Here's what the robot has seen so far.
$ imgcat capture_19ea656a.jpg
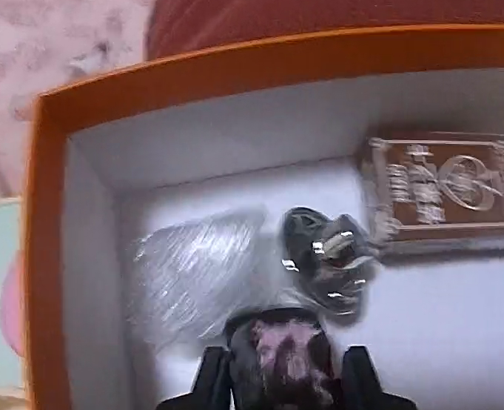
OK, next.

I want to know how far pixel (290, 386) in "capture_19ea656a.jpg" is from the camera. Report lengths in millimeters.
106 mm.
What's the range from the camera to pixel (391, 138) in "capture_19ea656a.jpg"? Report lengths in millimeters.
156 mm.
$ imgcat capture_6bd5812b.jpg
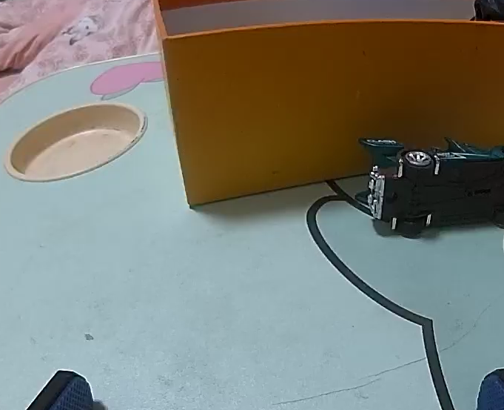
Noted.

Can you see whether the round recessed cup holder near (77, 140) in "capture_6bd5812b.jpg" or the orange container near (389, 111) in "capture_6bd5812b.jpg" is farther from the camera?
The round recessed cup holder.
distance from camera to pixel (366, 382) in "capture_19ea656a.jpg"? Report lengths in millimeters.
96 mm.
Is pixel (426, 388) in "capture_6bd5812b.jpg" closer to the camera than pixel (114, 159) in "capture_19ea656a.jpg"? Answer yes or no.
Yes.
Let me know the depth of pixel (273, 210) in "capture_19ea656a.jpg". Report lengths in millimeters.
164 mm.
